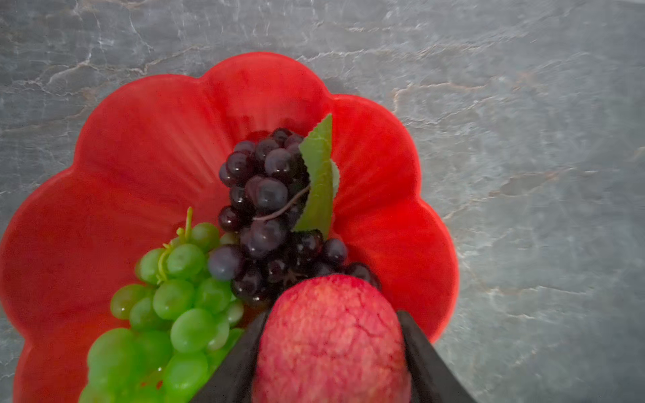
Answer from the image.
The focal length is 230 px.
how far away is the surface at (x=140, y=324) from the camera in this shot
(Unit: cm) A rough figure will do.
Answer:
12 cm
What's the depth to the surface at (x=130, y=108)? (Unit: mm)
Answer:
145 mm
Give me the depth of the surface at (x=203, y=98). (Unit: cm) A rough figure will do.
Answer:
16 cm
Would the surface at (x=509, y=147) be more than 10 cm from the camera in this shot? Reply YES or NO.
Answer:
YES
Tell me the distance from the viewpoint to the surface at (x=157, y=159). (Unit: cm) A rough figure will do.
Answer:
16 cm
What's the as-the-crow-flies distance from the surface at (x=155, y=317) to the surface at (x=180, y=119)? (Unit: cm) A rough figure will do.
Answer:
12 cm
